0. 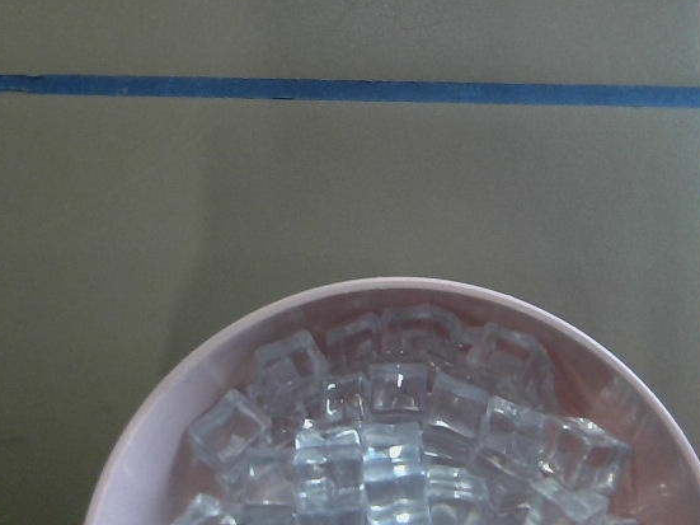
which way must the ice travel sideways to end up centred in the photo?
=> left
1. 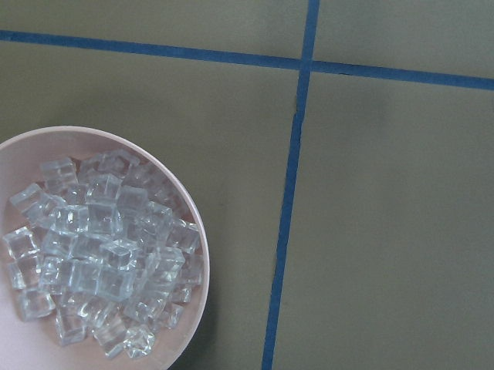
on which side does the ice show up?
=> left
